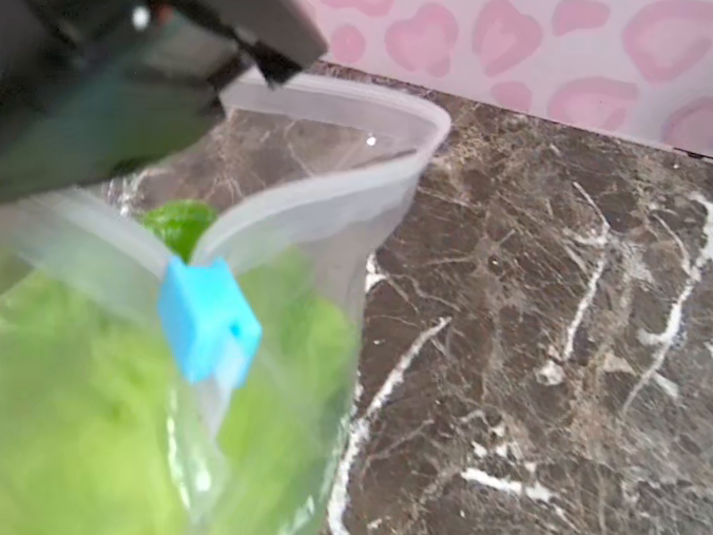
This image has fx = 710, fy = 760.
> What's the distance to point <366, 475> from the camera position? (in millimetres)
About 364 mm.
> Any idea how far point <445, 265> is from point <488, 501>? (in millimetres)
About 140 mm.
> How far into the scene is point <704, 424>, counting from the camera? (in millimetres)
Point <704, 424> sits about 420 mm away.
